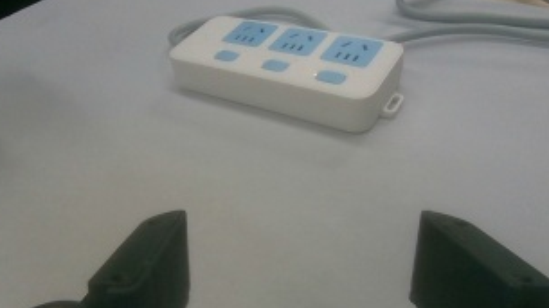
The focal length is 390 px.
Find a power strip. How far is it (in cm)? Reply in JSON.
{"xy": [314, 74], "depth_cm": 25.8}
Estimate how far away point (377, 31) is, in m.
0.338
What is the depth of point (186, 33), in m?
0.383
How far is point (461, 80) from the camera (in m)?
0.281
